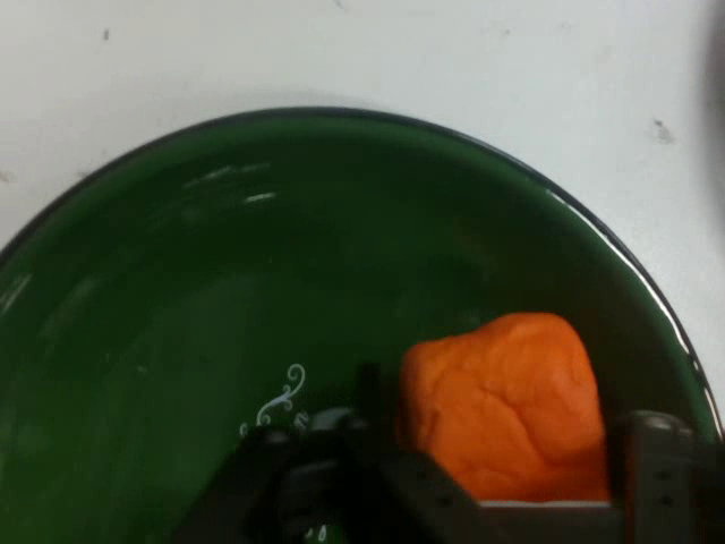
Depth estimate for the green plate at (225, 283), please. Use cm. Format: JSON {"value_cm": 21.8}
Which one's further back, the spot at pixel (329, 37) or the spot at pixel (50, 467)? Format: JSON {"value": "spot at pixel (329, 37)"}
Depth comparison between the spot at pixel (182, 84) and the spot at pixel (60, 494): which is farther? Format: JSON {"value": "spot at pixel (182, 84)"}
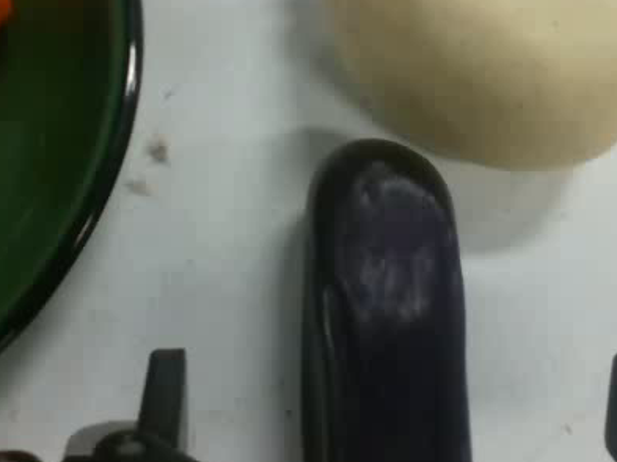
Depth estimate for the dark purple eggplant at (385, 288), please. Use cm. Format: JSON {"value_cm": 21.5}
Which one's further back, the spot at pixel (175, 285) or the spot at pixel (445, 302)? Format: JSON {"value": "spot at pixel (175, 285)"}
